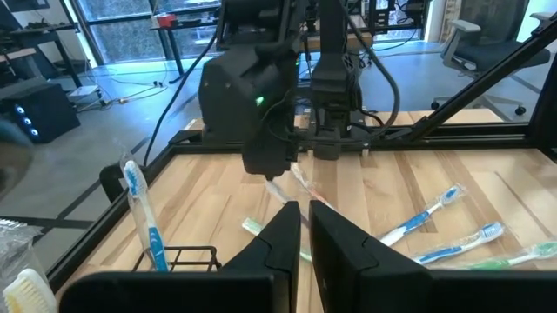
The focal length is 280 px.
> Estimate, in the real 3D scene, the distance from the blue-and-white toothbrush near (156, 243) to point (138, 189). A rough figure will do. Reply in plain English.
Straight line: 0.06 m.
> Report the point-to-point distance between point (468, 36) and point (269, 238). A rough figure will do. Reply in plain English.
roughly 2.51 m
> Which is more close to camera, the blue-and-white toothbrush near (156, 243) or point (468, 36)? Reply in plain English.
The blue-and-white toothbrush near (156, 243), I think.
> Tell me the distance from the camera to point (485, 175). A rough figure will do. Reply in plain English.
About 0.46 m.
> the depth at point (269, 238)? A rough figure will do. Reply in plain English.
Maybe 0.07 m.
> Tell me how far it is between point (30, 89) and point (256, 164). A rough figure will do. Reply in plain English.
That's roughly 3.60 m.
> Which one is deeper in the image, point (138, 189) or point (30, 89)? Reply in plain English.
The more distant is point (30, 89).
> Please compute the straight-line distance between point (219, 246) and point (485, 175). A rough figure will do. Reply in plain English.
I get 0.44 m.
